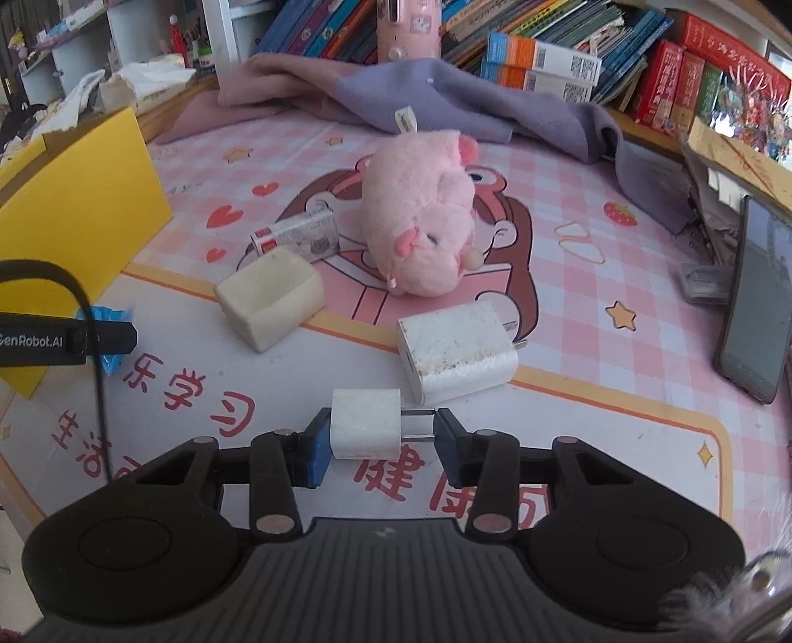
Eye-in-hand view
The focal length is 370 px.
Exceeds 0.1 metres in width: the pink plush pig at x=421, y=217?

No

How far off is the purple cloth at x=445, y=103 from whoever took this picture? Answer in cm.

Around 33.4 centimetres

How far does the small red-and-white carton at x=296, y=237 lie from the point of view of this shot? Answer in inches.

Around 8.8 inches

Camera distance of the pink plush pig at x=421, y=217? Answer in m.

Around 0.192 metres

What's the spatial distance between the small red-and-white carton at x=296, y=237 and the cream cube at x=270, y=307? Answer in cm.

Around 6.0 centimetres

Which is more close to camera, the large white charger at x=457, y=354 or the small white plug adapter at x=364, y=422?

The small white plug adapter

